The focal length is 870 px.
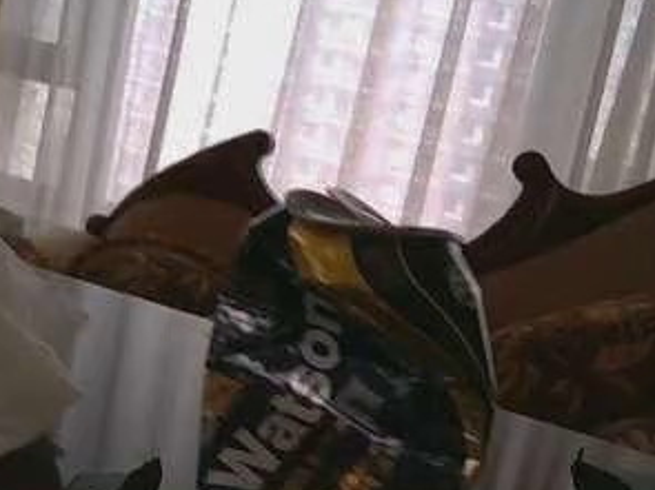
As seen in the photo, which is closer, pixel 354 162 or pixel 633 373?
pixel 633 373

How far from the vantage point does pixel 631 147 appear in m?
2.097

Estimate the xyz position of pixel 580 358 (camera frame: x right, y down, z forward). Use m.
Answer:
(0.385, 0.173, 1.317)

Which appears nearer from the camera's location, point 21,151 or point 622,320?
point 622,320

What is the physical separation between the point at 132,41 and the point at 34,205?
1.870 feet

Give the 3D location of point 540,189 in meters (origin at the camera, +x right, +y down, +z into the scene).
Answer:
(0.392, -0.101, 1.601)

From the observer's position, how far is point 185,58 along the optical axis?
2.403 m

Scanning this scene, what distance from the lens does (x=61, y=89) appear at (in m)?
2.532

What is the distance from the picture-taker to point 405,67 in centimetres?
222.4

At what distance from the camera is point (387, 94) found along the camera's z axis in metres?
2.241

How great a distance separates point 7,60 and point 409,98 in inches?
47.94

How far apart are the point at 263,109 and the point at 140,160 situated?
1.274ft

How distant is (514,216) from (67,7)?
1.549 m

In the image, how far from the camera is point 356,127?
2.269 metres

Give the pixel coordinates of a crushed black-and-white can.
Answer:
[343, 380]

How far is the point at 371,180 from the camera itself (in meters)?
2.254

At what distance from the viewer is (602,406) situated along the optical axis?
127.6 cm

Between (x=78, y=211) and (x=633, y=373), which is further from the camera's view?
(x=78, y=211)
